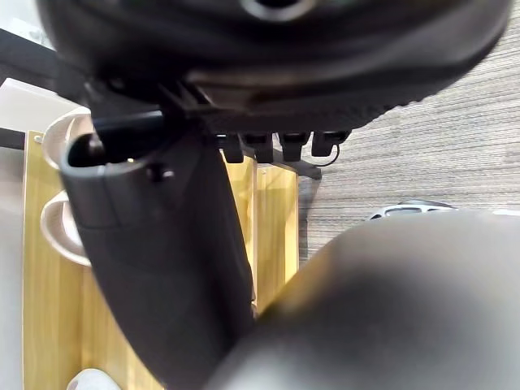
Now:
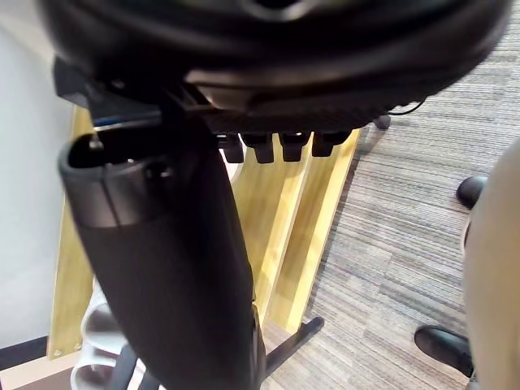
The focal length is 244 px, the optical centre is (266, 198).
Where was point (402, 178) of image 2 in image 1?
[347, 216]
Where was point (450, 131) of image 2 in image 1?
[370, 169]
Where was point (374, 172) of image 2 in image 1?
[323, 216]
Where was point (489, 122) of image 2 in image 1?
[397, 155]
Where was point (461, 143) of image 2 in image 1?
[382, 177]
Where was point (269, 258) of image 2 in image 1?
hidden
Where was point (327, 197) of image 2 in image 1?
[286, 250]
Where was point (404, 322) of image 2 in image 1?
hidden
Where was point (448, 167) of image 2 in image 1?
[379, 199]
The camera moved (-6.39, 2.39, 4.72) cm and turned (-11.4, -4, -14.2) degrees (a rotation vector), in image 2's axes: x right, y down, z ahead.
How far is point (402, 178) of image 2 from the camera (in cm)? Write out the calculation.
Same point in image 1: (347, 216)
Lens distortion: small
Corrected for the turn = (347, 216) rotated by (11.4, 4, 14.2) degrees = (365, 190)
Shift in x = 365 - 402 = -37 px
Pixels from centre = 365 - 266 = 99 px
Depth = (focal length * move right - pixels from centre * move ahead) / shift = (244 * (-6.39) - 99 * 4.72) / (-37) = (-1559.16 - 467.28) / (-37) = -2026.44 / (-37) = 54.8 cm
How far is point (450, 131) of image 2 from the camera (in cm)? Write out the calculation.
Same point in image 1: (370, 169)
Lens distortion: small
Corrected for the turn = (370, 169) rotated by (11.4, 4, 14.2) degrees = (405, 148)
Shift in x = 405 - 450 = -45 px
Pixels from centre = 405 - 266 = 139 px
Depth = (focal length * move right - pixels from centre * move ahead) / shift = (244 * (-6.39) - 139 * 4.72) / (-45) = (-1559.16 - 656.08) / (-45) = -2215.24 / (-45) = 49.2 cm
